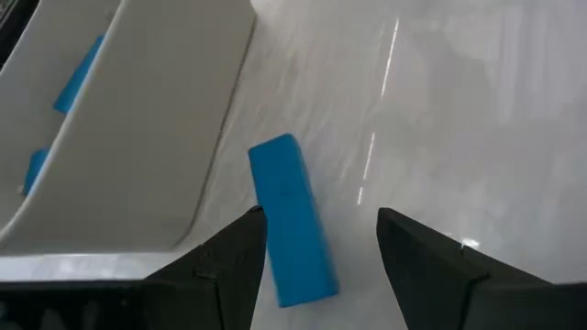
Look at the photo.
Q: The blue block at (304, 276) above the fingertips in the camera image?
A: no
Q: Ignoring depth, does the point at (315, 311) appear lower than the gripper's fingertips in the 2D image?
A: yes
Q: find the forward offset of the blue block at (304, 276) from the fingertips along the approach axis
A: 1.0 cm
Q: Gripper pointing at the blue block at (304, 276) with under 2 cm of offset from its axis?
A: no
